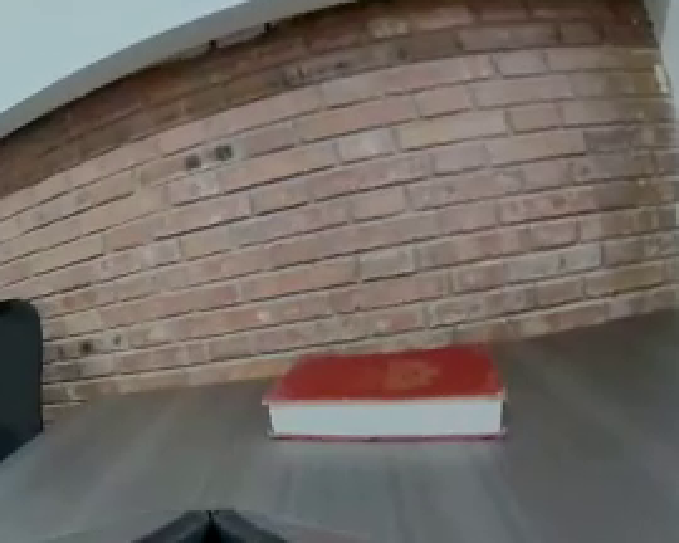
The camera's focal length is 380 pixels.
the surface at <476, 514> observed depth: 30.0 cm
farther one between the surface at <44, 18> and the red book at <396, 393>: the surface at <44, 18>
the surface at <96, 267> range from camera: 79.3 cm
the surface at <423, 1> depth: 78.2 cm
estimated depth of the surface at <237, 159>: 79.2 cm
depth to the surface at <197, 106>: 77.7 cm
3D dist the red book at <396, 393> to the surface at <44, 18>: 100.7 cm
